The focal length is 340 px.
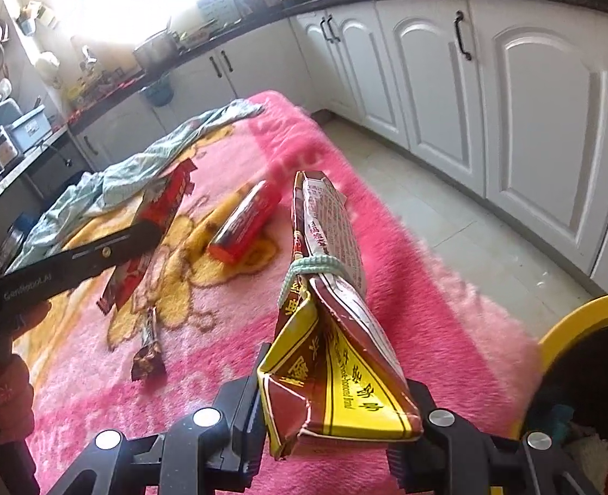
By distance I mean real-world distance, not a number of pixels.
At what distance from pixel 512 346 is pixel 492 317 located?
25 mm

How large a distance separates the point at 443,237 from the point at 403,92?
505 mm

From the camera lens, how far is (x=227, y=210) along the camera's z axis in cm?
36.0

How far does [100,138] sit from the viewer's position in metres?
1.454

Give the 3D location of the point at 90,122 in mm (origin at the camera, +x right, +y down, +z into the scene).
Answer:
(-1111, -663, 1391)

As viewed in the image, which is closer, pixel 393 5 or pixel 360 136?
pixel 393 5

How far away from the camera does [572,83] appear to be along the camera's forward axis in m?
0.404

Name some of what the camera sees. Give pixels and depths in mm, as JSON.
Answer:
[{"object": "dark bar wrapper", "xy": [148, 350], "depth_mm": 254}]

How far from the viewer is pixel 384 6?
79.2cm

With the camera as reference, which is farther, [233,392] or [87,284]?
[87,284]

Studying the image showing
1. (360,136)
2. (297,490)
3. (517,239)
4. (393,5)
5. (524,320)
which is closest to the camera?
(297,490)

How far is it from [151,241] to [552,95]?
0.708m

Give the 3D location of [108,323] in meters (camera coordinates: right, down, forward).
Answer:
(-0.217, 0.079, 0.316)

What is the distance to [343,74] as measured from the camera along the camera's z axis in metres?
1.351

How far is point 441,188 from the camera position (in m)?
1.125

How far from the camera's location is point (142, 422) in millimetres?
212

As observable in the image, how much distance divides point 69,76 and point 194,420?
2.337m

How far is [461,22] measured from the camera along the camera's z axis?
57.8 centimetres
